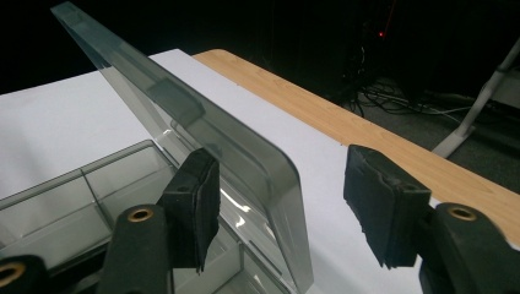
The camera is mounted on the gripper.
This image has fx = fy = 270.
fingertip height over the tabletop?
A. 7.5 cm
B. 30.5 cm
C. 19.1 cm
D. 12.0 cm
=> D
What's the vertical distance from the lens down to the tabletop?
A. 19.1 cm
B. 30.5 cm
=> A
